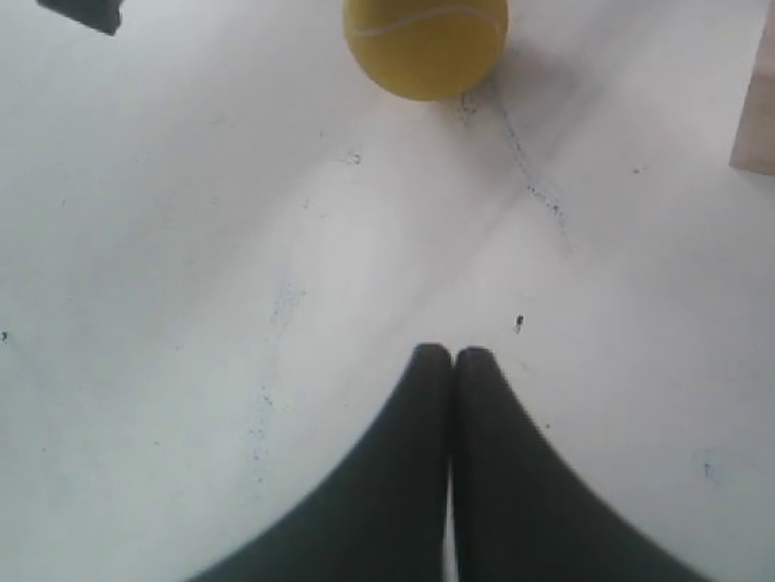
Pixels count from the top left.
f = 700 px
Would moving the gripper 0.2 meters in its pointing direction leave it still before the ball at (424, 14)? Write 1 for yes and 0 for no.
0
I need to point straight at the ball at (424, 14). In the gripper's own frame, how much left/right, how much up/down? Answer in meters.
left 0.007 / up 0.053
